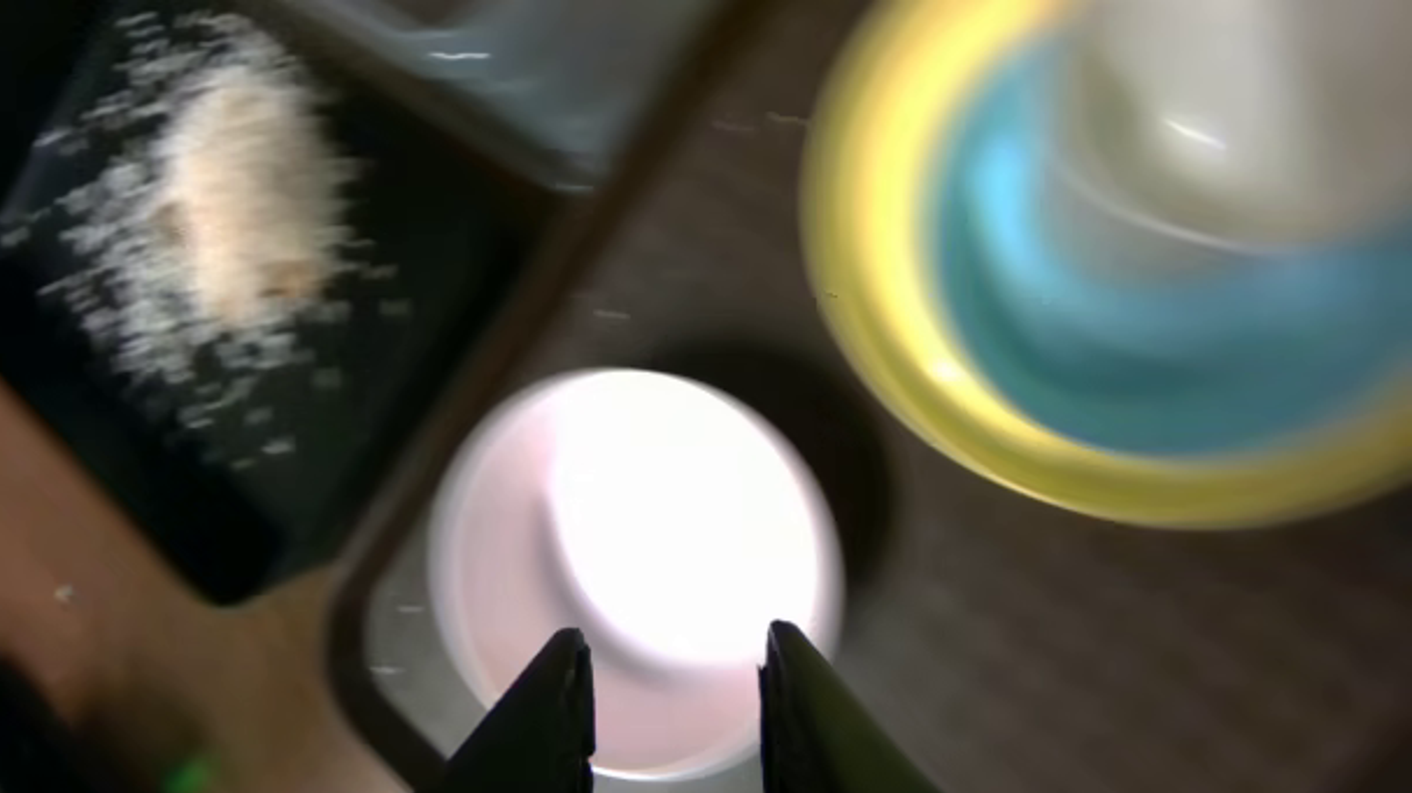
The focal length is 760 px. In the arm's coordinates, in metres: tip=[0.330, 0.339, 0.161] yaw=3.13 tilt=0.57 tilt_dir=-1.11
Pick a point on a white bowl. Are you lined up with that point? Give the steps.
White bowl: at (633, 522)
Going straight down, the gripper lands at: (799, 554)
Gap right in the picture: about -0.058 m
Gap up in the picture: about 0.009 m
Picture right, in the arm's axes = (cos(yaw), sin(yaw)) = (cos(3.13), sin(3.13)) = (-1.000, 0.012)
Picture up, in the arm's axes = (-sin(yaw), cos(yaw)) = (-0.012, -1.000)
Move = gap right * picture right + gap up * picture up = -0.058 * (-1.000, 0.012) + 0.009 * (-0.012, -1.000) = (0.058, -0.010) m
New position = tip + move = (0.330, 0.339) + (0.058, -0.010) = (0.388, 0.329) m
Length of the move = sqrt(0.058^2 + (-0.010)^2) = 0.059 m
Lined up (within 0.02 m)? 0.059 >= 0.02, so no
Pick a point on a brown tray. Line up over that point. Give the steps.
Brown tray: at (1136, 682)
Going straight down, the gripper lands at: (799, 554)
Gap right in the picture: about 0.099 m
Gap up in the picture: about -0.036 m
Picture right, in the arm's axes = (cos(yaw), sin(yaw)) = (cos(3.13), sin(3.13)) = (-1.000, 0.012)
Picture up, in the arm's axes = (-sin(yaw), cos(yaw)) = (-0.012, -1.000)
Move = gap right * picture right + gap up * picture up = 0.099 * (-1.000, 0.012) + (-0.036) * (-0.012, -1.000) = (-0.099, 0.037) m
New position = tip + move = (0.330, 0.339) + (-0.099, 0.037) = (0.231, 0.376) m
Length of the move = sqrt((-0.099)^2 + 0.037^2) = 0.106 m
Lined up before the move (within 0.02 m)? 0.106 >= 0.02, so no
